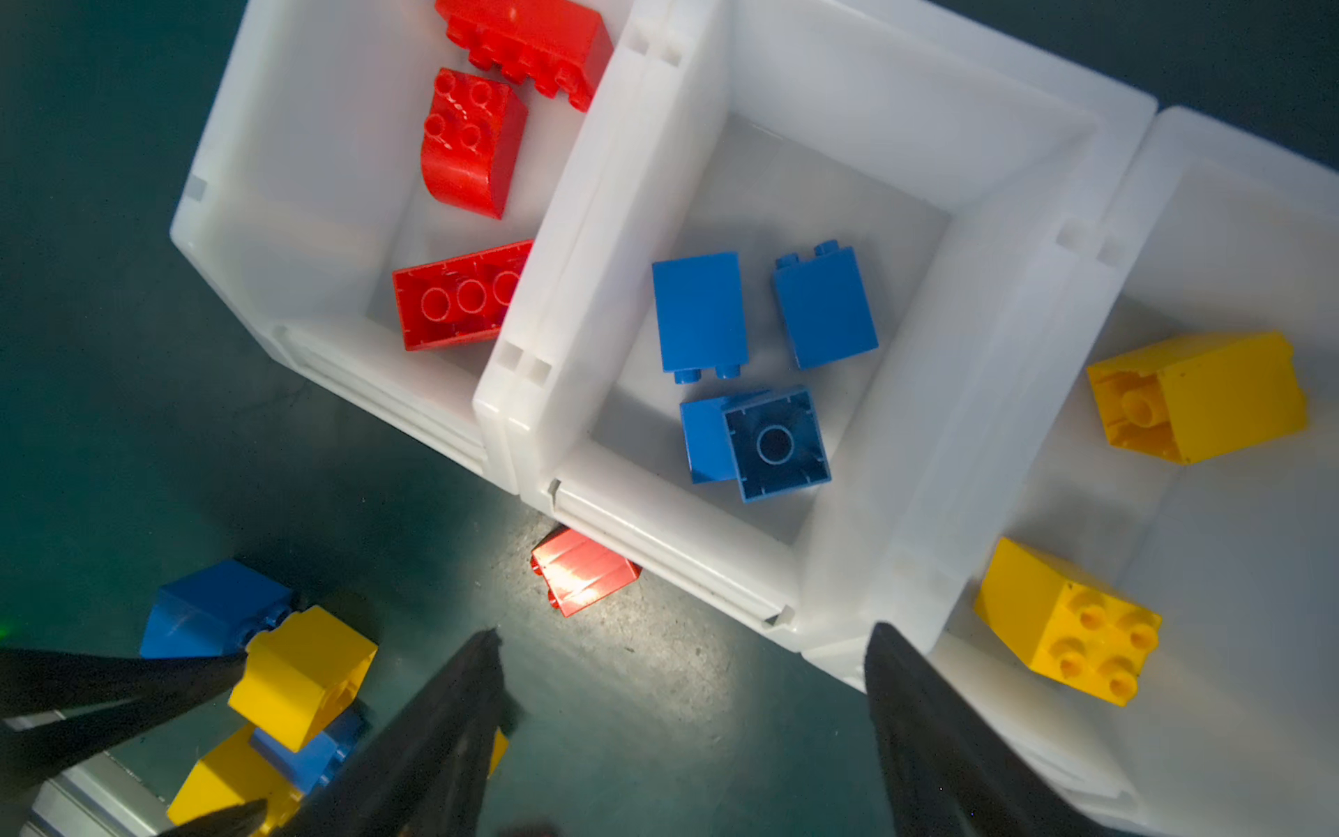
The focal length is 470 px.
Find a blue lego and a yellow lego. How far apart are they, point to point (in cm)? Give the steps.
Blue lego: at (820, 289), depth ~ 18.1 cm
Yellow lego: at (1085, 637), depth ~ 15.7 cm
Gap across the image ~ 14.0 cm
Depth gap = 18.1 - 15.7 = 2.4 cm
Distance = sqrt(gap across the image**2 + depth gap**2) = sqrt(14.0**2 + 2.4**2) = 14.2 cm
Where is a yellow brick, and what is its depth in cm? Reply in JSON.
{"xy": [309, 660], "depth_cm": 20.8}
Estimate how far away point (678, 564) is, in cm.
17.4
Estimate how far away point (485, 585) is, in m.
0.23
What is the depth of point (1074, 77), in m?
0.12
